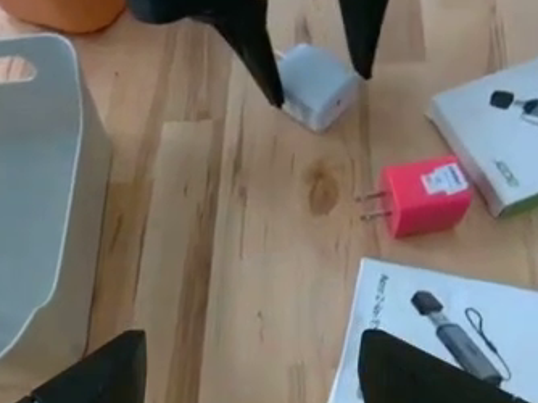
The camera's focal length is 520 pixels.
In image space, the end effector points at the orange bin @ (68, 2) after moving up.
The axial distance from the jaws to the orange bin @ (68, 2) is 32.7 cm.
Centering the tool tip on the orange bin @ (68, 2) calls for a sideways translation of 12.0 cm left.
